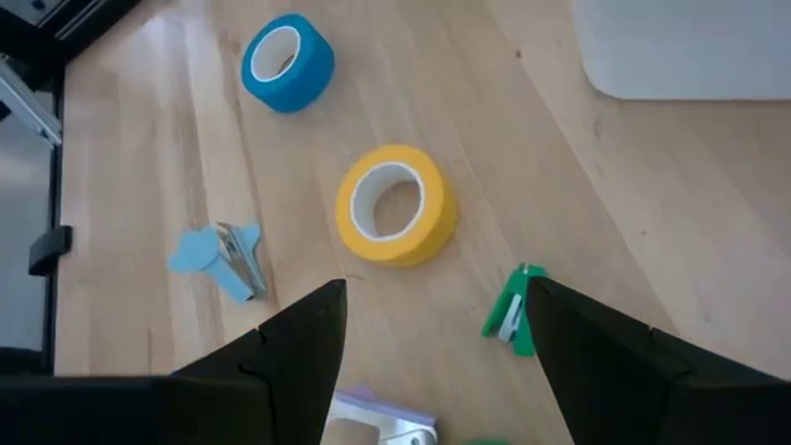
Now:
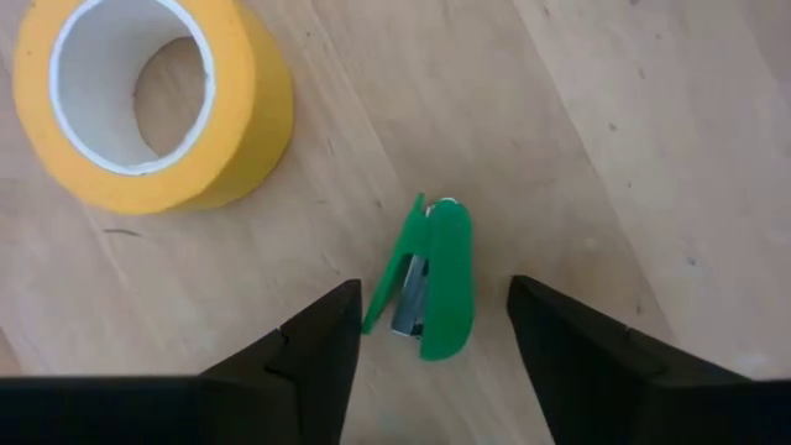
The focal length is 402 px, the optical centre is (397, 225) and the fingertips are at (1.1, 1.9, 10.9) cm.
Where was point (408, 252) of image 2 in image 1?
[512, 291]
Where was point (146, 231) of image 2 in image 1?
[368, 278]
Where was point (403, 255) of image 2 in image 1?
[509, 293]
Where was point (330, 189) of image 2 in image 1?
[473, 260]
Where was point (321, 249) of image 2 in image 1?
[465, 292]
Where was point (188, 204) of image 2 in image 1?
[400, 260]
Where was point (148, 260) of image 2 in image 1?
[367, 293]
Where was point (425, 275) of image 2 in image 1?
[521, 306]
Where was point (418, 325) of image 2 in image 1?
[513, 336]
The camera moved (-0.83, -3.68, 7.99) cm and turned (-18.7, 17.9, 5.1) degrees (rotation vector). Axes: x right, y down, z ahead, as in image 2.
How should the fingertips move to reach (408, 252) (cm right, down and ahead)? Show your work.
Same point in image 1: (512, 291)
Lens distortion: small
With the camera's turn undone = (512, 291) rotated by (18.7, -17.9, -5.1) degrees = (382, 153)
Disparity in y = 153 − 252 = -99 px
Pixels from centre = 153 − 225 = -72 px
Depth = (focal length × move down − pixels from centre × move ahead) ÷ disparity = (402 × (-3.68) − (-72) × 7.99) ÷ (-99) = (-1479.36 − (-575.28)) ÷ (-99) = -904.08 ÷ (-99) = 9.1 cm
Right of the camera = (x − centre x) × depth ÷ focal length = (408 − 397) × 9.1 ÷ 402 = 0.2 cm
Down from the camera = (y − centre y) × depth ÷ focal length = (252 − 225) × 9.1 ÷ 402 = 0.6 cm
Offset = (right, down, depth) − fingertips = (0.2, 0.6, 9.1) − (1.1, 1.9, 10.9) = (-0.9, -1.3, -1.8) cm
Would closing now pinch that exact spot? maybe
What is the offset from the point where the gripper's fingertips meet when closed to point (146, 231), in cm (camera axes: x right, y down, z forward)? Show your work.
Same point in image 1: (368, 278)
Lens distortion: small
With the camera's turn undone = (368, 278) rotated by (18.7, -17.9, -5.1) degrees = (232, 152)
Disparity in x = 232 − 146 = 86 px
Pixels from centre = 232 − 397 = -165 px
Depth = (focal length × move right − pixels from centre × move ahead) ÷ disparity = (402 × (-0.83) − (-165) × 7.99) ÷ 86 = (-333.66 − (-1318.35)) ÷ 86 = 984.69 ÷ 86 = 11.4 cm
Right of the camera = (x − centre x) × depth ÷ focal length = (146 − 397) × 11.4 ÷ 402 = -7.1 cm
Down from the camera = (y − centre y) × depth ÷ focal length = (231 − 225) × 11.4 ÷ 402 = 0.2 cm
Offset = (right, down, depth) − fingertips = (-7.1, 0.2, 11.4) − (1.1, 1.9, 10.9) = (-8.2, -1.7, 0.5) cm
Would closing now pinch that exact spot? no
